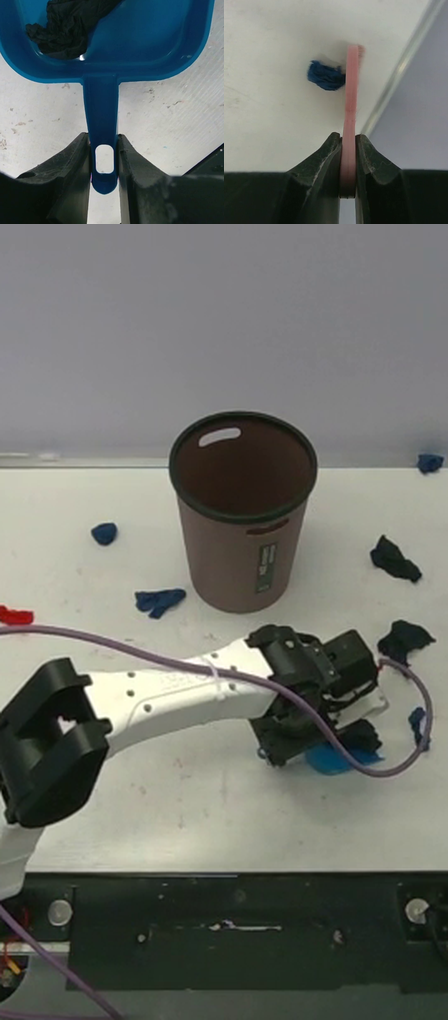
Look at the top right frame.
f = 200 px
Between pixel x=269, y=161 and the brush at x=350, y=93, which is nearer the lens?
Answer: brush at x=350, y=93
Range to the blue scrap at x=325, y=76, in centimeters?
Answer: 23.4
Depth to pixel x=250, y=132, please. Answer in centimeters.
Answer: 26.0
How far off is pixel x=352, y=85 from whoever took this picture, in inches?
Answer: 5.7
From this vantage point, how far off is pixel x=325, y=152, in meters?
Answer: 0.101
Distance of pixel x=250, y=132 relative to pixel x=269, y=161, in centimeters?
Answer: 5.4
